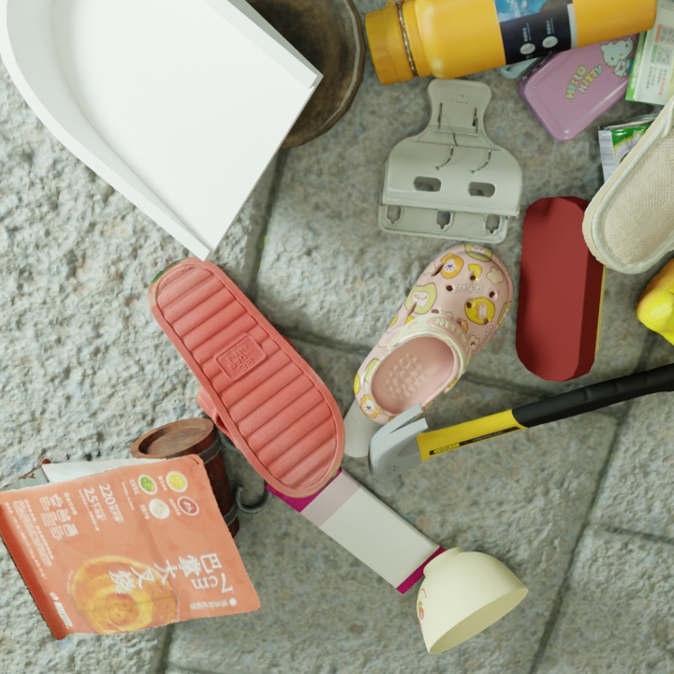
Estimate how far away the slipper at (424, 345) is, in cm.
80.1
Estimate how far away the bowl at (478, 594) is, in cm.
88.4
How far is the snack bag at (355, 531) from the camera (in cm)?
88.3
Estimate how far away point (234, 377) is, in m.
0.776
